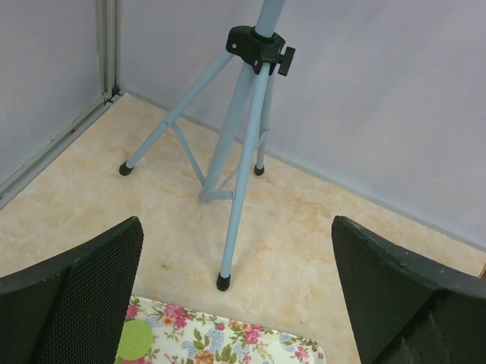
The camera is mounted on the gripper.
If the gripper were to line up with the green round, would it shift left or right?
Left
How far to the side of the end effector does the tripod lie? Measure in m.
0.017 m right
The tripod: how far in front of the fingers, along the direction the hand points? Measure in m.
0.231 m
